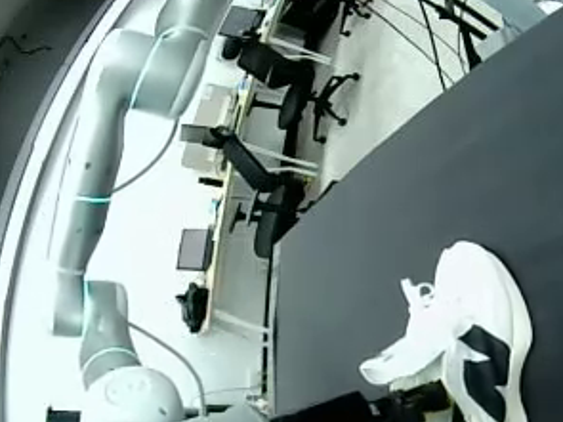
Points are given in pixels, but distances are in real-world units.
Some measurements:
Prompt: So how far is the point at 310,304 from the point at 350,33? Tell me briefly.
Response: I get 3.6 m.

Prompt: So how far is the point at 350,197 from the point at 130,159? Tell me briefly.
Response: I get 3.2 m.

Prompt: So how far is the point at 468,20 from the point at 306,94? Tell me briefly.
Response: I get 1.6 m.

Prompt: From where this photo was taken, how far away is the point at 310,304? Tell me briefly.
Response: The depth is 0.9 m.

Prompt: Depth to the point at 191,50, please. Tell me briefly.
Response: The point at 191,50 sits about 0.6 m away.

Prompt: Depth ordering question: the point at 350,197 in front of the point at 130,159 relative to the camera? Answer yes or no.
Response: Yes.

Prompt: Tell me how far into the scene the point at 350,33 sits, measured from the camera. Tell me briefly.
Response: 3.8 m from the camera.

